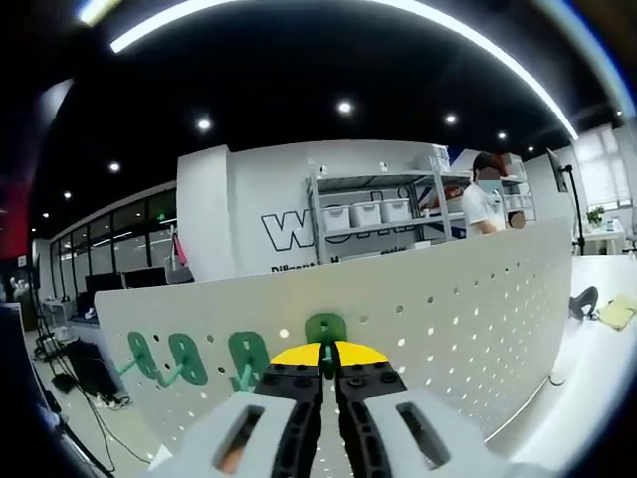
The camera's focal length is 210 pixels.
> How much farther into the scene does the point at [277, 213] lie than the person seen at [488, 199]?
about 5 feet
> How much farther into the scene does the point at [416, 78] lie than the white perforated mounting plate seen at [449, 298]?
about 5 feet
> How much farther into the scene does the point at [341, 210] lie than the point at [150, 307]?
about 6 feet
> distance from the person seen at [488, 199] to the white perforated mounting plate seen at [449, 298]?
about 5 feet
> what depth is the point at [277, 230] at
about 8 feet
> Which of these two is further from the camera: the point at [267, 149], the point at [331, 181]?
the point at [267, 149]
